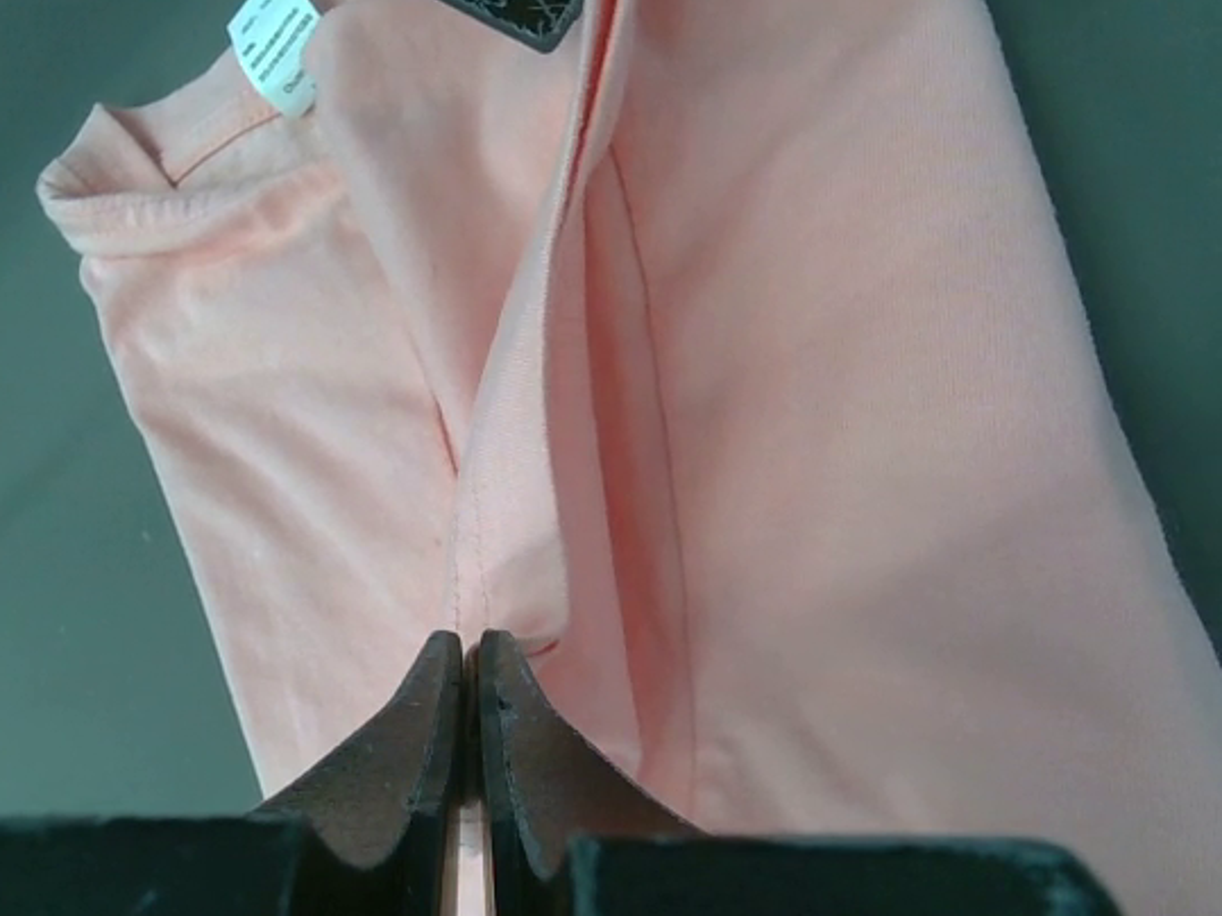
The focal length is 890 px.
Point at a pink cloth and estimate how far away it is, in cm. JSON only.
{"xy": [656, 348], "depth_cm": 17.8}
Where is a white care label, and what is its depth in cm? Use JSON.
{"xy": [273, 28], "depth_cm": 21.5}
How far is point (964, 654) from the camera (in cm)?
14.9
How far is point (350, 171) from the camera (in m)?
0.194
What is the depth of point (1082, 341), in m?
0.142
